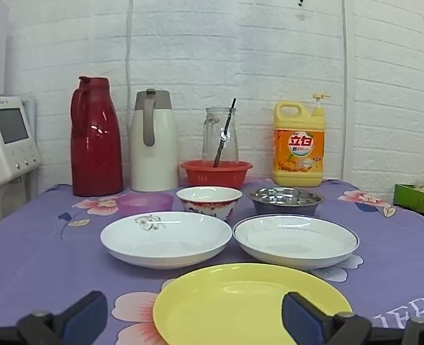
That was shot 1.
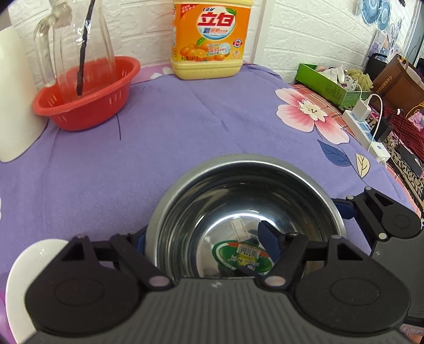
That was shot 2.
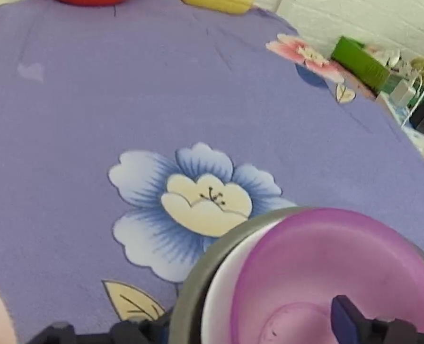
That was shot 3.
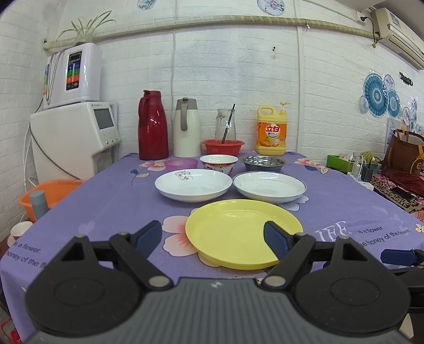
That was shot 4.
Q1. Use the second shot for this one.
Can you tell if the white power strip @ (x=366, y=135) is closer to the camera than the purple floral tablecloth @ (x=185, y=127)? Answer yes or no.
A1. No.

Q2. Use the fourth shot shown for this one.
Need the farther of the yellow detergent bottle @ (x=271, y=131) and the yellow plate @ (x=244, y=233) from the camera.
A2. The yellow detergent bottle.

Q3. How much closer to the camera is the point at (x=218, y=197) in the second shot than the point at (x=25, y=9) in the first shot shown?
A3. 702 mm.

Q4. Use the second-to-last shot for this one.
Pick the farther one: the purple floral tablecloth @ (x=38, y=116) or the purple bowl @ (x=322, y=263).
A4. The purple floral tablecloth.

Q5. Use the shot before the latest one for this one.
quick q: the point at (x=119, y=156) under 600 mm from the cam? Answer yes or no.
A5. Yes.

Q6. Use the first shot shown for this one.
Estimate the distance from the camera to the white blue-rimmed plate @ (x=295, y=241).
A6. Approx. 481 mm.

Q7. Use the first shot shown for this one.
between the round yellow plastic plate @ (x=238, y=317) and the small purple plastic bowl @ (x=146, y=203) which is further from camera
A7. The small purple plastic bowl.

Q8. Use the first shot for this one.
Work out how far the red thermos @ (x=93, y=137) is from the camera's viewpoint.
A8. Approx. 794 mm.

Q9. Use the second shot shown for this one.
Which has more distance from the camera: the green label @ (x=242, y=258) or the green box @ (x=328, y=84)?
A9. The green box.

